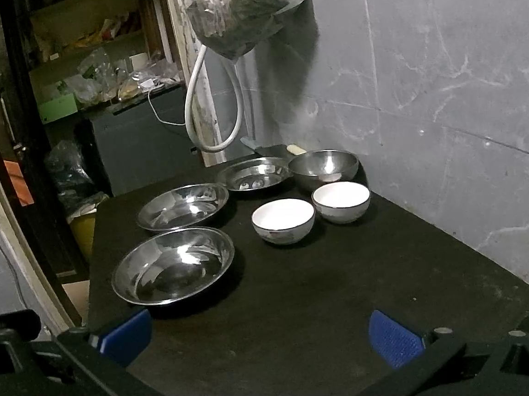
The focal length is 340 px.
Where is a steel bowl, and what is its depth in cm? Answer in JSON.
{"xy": [173, 266], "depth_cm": 45.3}
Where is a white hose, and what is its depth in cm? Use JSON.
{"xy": [239, 96], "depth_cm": 91.6}
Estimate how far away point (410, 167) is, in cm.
46.0
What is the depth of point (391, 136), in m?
0.476
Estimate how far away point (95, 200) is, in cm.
174.5
